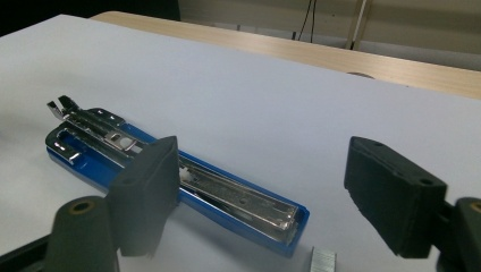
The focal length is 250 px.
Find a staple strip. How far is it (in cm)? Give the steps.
Location: (323, 261)
Opposite edges: (309, 258), (334, 260)
Apparent size = sqrt((334 - 309)^2 + (260 - 258)^2) = 25 px
True size: about 1.3 cm
Distance = focal length * true size / apparent size = 250 * 1.3 / 25 = 13.0 cm
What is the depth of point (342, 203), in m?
0.162
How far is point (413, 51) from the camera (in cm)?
120.3
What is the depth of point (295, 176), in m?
0.180
